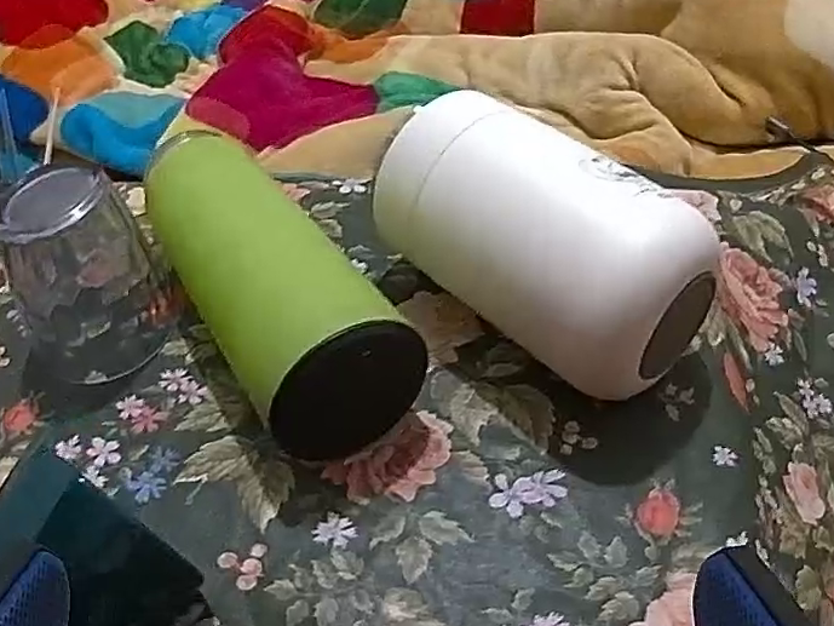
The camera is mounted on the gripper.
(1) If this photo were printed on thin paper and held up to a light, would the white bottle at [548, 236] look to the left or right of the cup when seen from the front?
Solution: right
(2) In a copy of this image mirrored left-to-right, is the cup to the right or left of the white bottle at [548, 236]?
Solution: right
